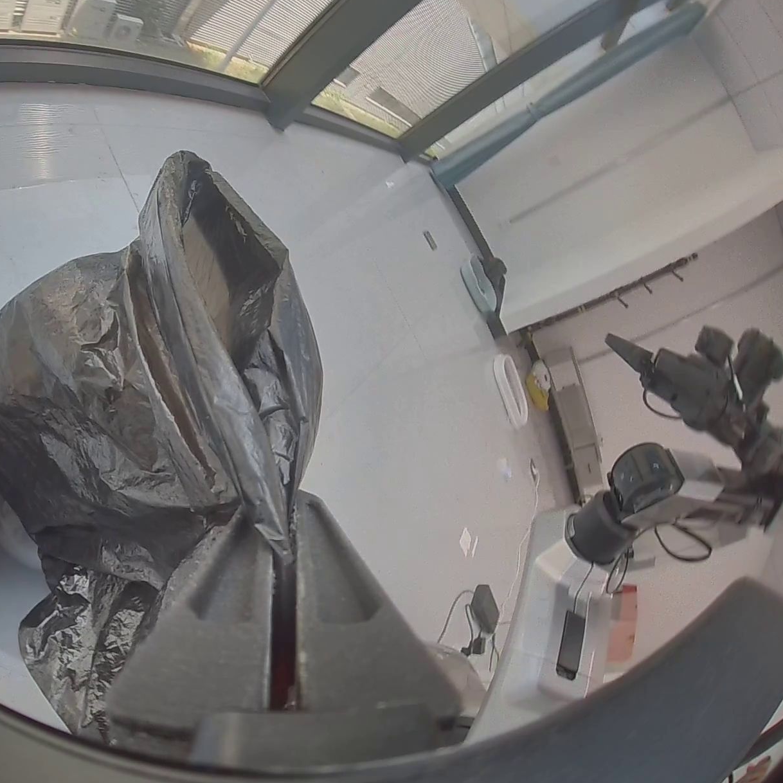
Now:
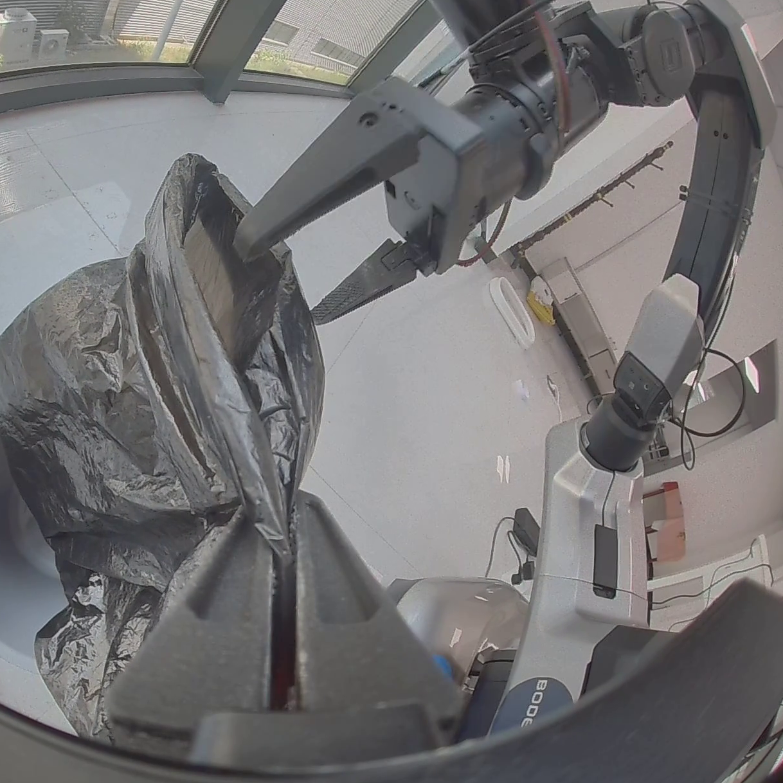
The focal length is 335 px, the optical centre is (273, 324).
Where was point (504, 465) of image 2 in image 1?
[471, 539]
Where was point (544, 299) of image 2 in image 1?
[542, 384]
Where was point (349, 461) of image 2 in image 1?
[331, 506]
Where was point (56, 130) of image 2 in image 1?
[119, 114]
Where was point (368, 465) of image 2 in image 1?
[347, 514]
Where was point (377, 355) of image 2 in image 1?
[377, 407]
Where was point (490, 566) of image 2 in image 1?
[443, 634]
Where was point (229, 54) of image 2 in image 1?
[300, 86]
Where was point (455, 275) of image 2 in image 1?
[462, 342]
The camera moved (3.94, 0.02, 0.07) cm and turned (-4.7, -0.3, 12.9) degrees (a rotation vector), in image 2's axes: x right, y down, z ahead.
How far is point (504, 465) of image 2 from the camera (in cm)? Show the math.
Match in image 1: (471, 539)
Lens distortion: too large to triangulate
Depth ≈ 101.9 cm
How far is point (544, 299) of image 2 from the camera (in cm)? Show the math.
Match in image 1: (542, 384)
Lens distortion: too large to triangulate
Depth ≈ 240.9 cm
